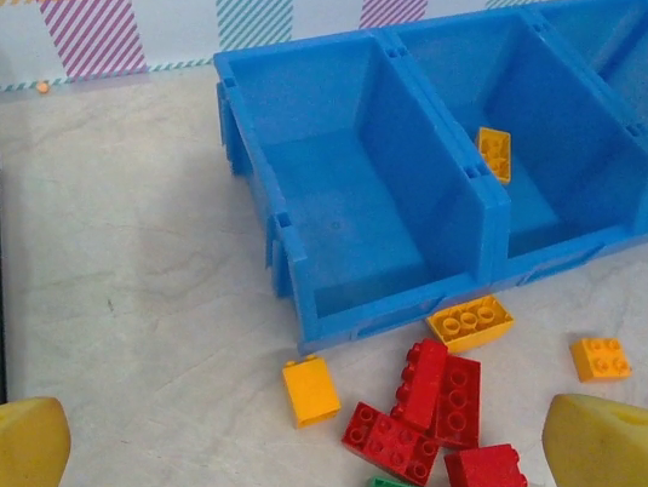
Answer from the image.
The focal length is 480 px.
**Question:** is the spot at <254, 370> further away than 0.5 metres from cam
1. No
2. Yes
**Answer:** 1. No

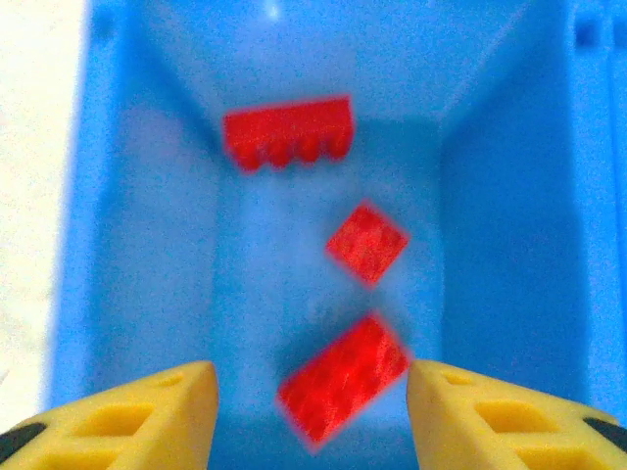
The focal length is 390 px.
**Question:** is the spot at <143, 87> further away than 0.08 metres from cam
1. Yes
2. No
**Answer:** 1. Yes

